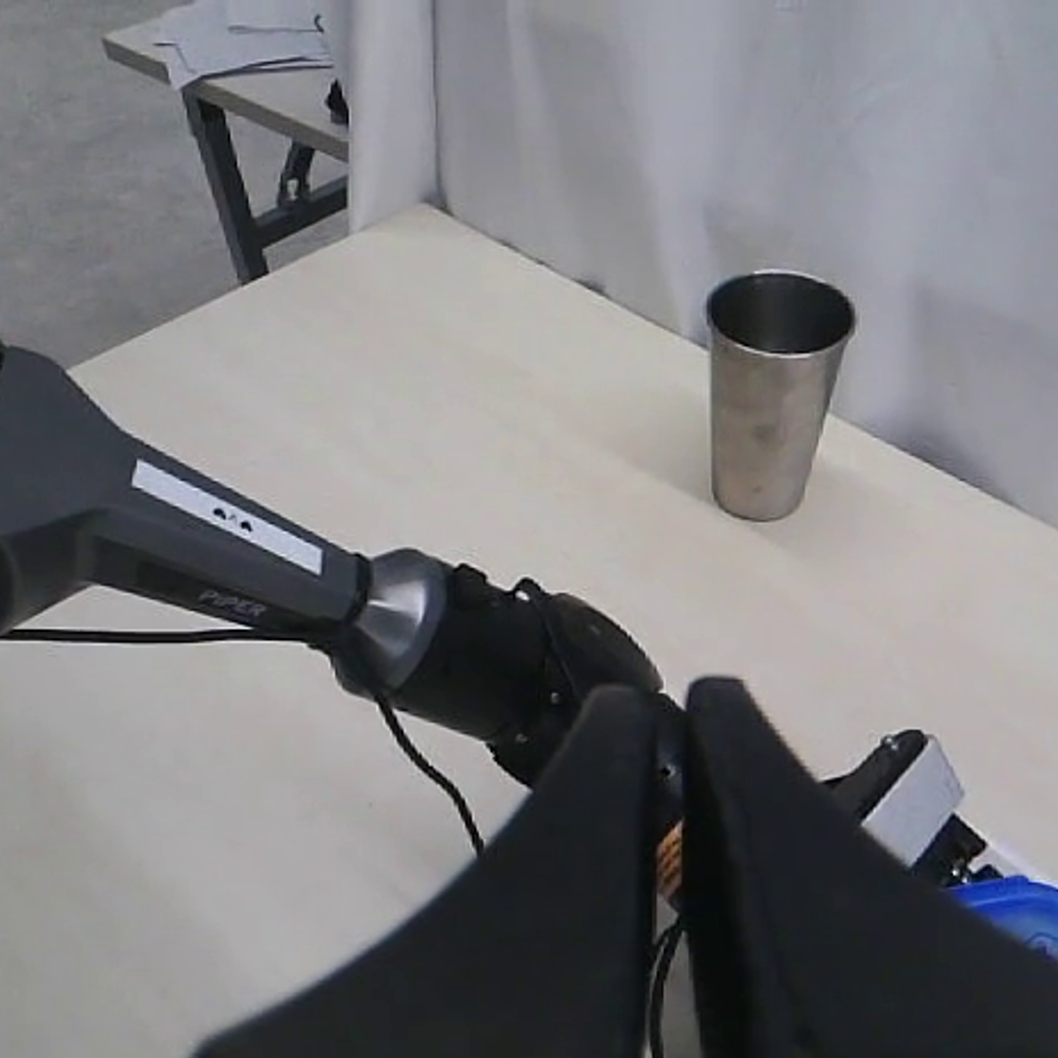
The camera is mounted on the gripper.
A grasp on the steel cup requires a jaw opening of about 0.07 metres.
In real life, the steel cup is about 0.16 metres long.
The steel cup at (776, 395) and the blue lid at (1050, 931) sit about 0.36 metres from each other.
